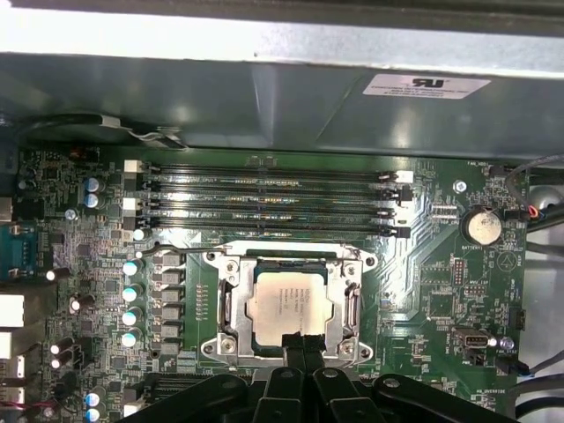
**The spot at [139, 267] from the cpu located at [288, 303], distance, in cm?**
approximately 9.0 cm

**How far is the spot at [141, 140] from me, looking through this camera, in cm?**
approximately 19.4 cm

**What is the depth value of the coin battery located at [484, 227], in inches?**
approximately 8.1 in

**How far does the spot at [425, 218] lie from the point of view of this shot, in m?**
approximately 0.212 m

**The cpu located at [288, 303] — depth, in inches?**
approximately 8.0 in

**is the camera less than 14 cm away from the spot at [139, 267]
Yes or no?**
no

